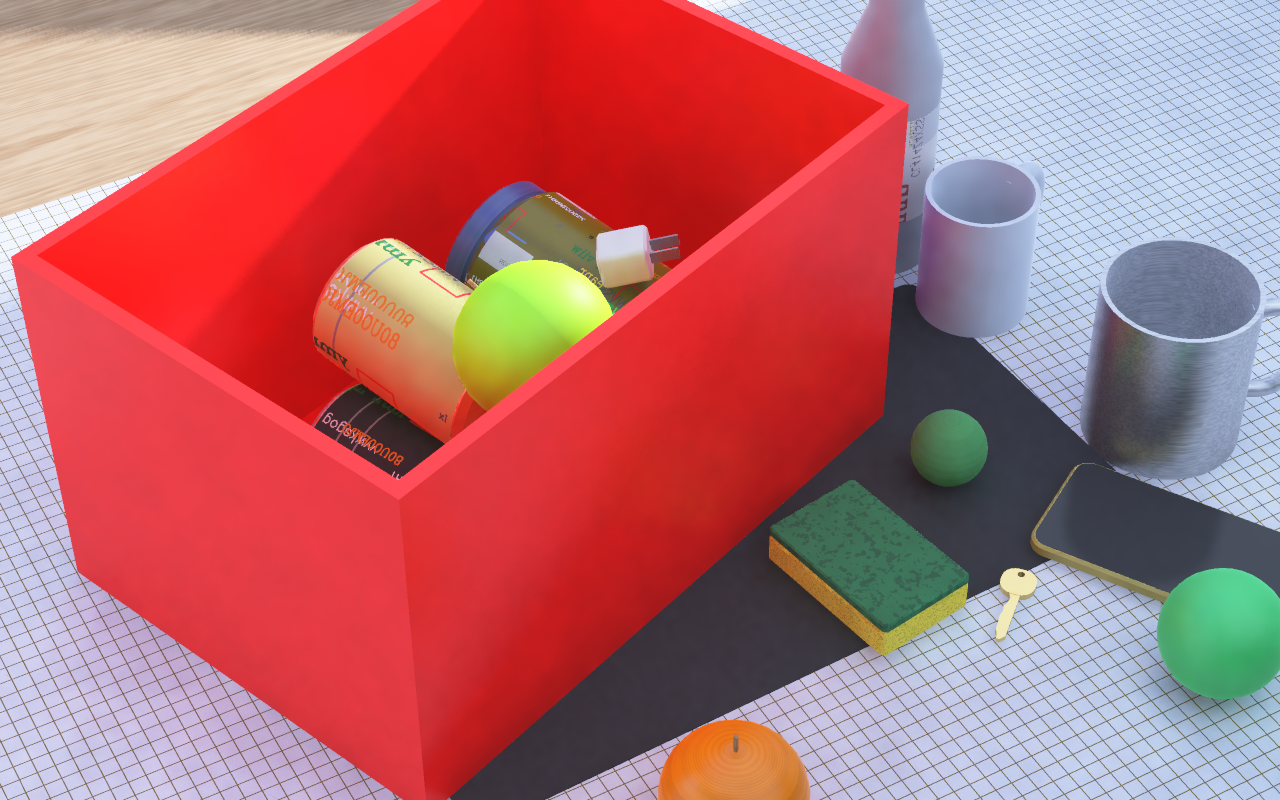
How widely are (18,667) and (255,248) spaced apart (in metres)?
0.252

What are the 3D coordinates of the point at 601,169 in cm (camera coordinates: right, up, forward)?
(-2.3, 13.6, 155.0)

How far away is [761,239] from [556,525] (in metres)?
0.176

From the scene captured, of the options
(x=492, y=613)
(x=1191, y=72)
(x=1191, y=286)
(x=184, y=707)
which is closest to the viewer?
(x=492, y=613)

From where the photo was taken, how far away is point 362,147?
143.9 centimetres

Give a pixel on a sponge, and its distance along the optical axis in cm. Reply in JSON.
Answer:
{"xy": [868, 566], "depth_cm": 139.0}

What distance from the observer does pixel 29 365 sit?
60.92 inches

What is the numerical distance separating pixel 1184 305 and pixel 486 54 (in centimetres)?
42.1

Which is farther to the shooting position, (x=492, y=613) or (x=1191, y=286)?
(x=1191, y=286)

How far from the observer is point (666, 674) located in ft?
4.487

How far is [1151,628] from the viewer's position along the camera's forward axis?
1392mm

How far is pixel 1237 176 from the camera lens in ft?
5.506

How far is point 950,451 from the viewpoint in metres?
1.440

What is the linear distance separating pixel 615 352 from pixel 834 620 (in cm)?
23.7

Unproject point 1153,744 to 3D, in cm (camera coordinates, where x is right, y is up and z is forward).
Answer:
(26.0, -17.4, 133.3)

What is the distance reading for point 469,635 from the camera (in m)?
1.252

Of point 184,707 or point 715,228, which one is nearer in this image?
point 184,707

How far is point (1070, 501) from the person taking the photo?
1.449 metres
